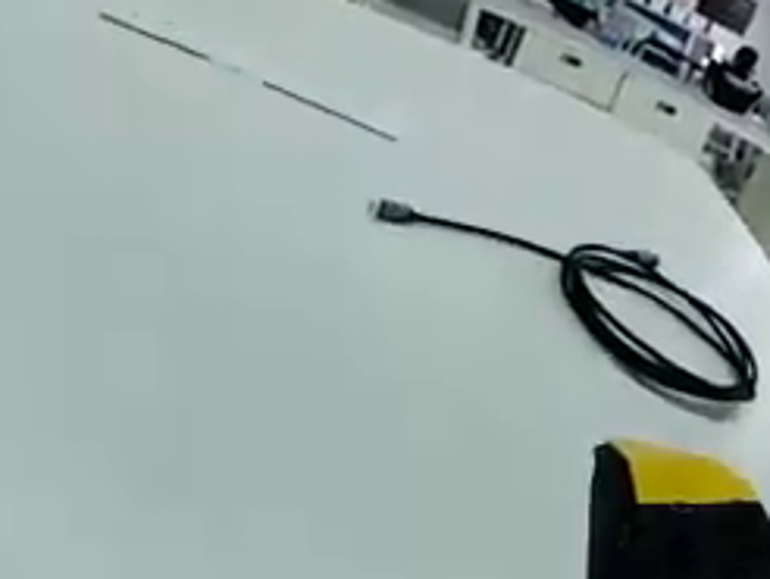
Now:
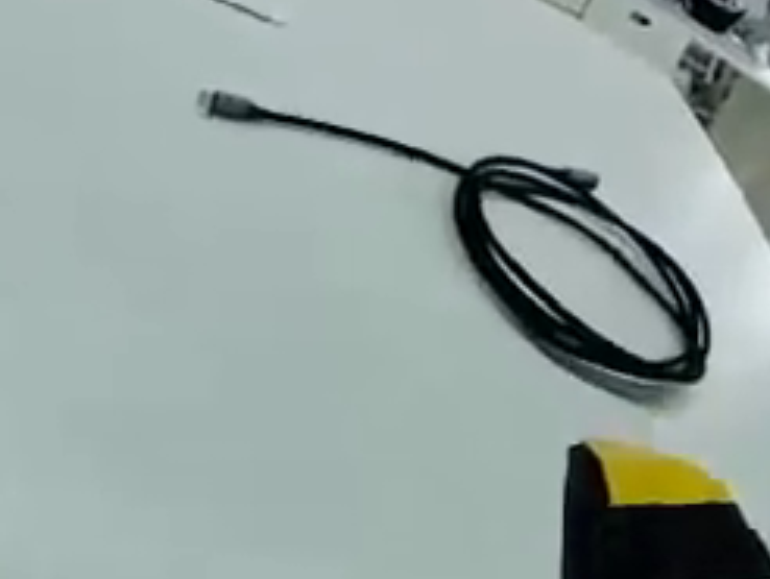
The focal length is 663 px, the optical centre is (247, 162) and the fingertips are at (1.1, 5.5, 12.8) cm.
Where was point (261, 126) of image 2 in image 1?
[411, 229]
